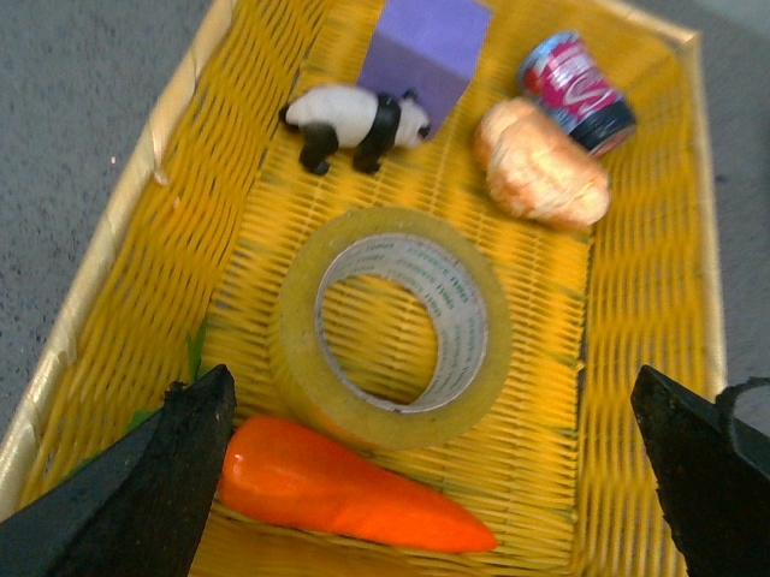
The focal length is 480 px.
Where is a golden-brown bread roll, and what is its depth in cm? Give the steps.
Position in the image: (544, 179)
Opposite edges: (480, 122), (592, 223)
Apparent span = √((592 - 480)² + (223 - 122)²) = 151 px
True span ≈ 9.2 cm
Distance from the camera = focal length · true span / apparent span = 480 · 9.2 / 151 = 29.2 cm
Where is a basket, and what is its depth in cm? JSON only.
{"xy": [214, 204], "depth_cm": 23.6}
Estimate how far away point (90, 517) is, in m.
0.06
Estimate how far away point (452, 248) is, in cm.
23.7
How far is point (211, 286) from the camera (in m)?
0.24
